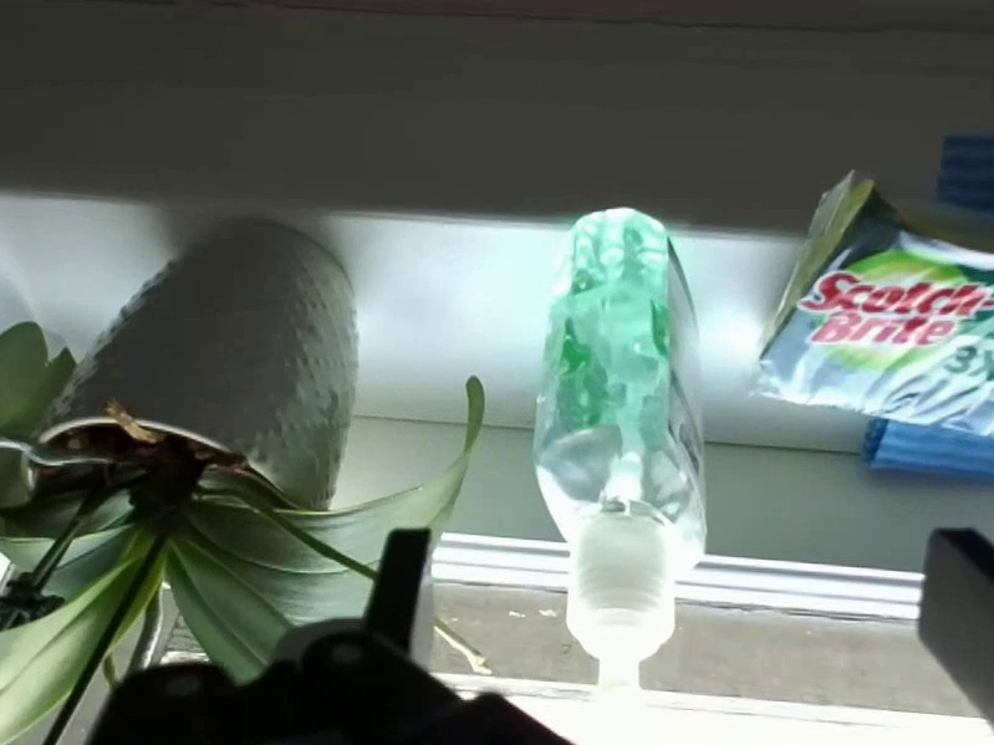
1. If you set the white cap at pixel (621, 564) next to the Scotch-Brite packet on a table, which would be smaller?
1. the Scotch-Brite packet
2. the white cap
2
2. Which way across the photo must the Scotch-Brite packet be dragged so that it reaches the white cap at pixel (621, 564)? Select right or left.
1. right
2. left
2
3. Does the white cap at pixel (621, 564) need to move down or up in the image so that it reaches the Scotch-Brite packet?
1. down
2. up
2
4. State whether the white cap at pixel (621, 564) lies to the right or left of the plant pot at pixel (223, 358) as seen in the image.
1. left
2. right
2
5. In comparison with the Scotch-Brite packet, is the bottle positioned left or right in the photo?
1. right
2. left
2
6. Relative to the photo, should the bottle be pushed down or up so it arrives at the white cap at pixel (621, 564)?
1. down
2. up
1
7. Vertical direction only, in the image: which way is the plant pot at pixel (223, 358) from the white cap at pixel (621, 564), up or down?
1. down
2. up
2
